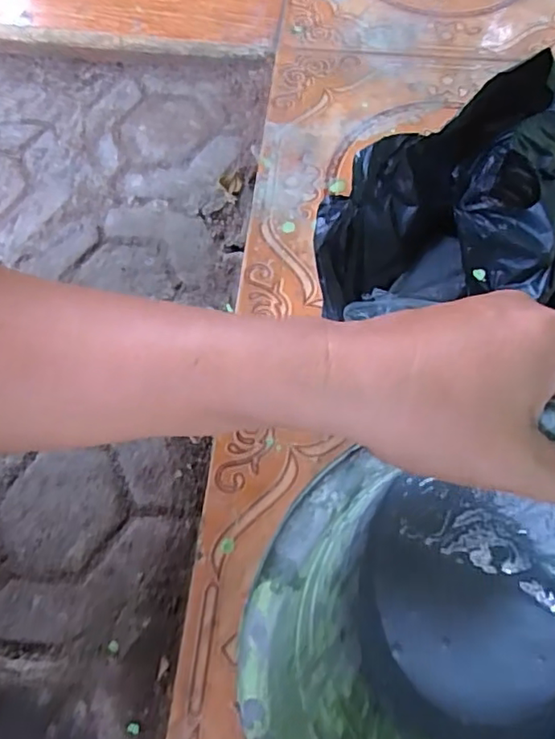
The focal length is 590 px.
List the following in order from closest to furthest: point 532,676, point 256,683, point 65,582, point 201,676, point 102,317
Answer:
point 102,317, point 256,683, point 532,676, point 201,676, point 65,582

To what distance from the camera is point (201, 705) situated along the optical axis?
1.411 feet

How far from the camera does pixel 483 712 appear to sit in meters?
0.391

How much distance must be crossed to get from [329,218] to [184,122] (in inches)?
12.68

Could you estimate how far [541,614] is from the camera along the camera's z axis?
402mm

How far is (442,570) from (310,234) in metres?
0.306

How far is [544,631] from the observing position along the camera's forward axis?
1.312 feet

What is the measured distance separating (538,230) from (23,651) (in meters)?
0.472

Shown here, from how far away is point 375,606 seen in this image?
0.414 m

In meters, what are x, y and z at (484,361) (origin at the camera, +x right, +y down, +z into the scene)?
(0.076, -0.004, 0.216)

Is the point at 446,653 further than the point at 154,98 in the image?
No

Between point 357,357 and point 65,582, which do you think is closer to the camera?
point 357,357

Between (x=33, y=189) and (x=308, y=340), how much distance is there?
50.4cm

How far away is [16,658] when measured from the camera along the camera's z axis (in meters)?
0.468

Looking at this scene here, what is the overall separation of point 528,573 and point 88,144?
58.1 centimetres

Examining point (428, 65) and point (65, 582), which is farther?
point (428, 65)

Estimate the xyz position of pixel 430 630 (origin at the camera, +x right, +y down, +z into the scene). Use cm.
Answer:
(9.8, 16.0, 40.4)

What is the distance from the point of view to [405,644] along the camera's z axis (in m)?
0.401

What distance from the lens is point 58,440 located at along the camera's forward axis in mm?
260

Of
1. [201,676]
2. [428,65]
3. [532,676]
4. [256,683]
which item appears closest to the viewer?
[256,683]

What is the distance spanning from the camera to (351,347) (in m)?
0.227

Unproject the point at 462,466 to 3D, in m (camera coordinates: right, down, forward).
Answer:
(0.069, 0.034, 0.226)

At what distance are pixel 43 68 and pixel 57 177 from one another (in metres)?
0.180
